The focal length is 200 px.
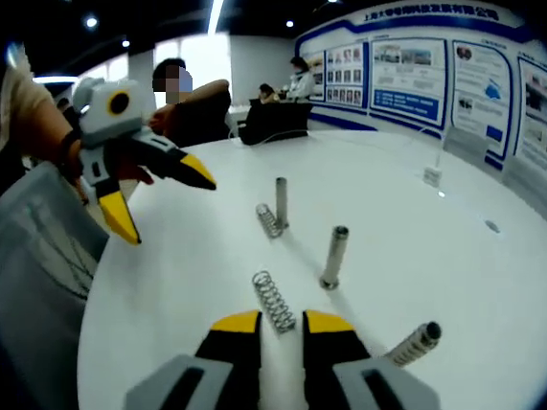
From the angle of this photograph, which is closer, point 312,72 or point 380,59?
point 380,59

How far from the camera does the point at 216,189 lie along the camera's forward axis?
12.75 inches

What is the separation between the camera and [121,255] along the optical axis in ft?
0.62

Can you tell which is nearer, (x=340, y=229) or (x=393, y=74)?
(x=340, y=229)

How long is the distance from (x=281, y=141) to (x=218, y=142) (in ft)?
0.69

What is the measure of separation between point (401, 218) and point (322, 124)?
3.91 meters

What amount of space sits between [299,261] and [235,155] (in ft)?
1.22

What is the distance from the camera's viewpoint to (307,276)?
167 millimetres

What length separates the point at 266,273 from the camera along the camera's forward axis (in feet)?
0.55

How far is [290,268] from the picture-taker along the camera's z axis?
0.18 m

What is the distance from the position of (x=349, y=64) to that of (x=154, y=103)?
388.9 centimetres

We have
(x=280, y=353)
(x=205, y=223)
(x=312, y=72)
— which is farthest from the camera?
(x=312, y=72)

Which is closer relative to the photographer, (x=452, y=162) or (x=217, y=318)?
(x=217, y=318)

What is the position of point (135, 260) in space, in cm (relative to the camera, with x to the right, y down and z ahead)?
(-15.8, 5.9, 18.4)

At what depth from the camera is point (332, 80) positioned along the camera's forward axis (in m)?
2.97

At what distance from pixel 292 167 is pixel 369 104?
2740 mm

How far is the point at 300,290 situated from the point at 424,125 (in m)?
2.42

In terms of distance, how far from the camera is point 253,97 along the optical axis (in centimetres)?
417.8

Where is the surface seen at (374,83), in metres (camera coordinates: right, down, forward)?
(1.338, -1.685, 2.141)

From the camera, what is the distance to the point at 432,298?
12.5 centimetres

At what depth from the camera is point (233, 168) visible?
0.41 m

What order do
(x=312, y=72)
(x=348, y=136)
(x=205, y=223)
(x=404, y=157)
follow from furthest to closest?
(x=312, y=72)
(x=348, y=136)
(x=404, y=157)
(x=205, y=223)

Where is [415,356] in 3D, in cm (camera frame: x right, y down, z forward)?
(7.5, 8.0, 6.3)
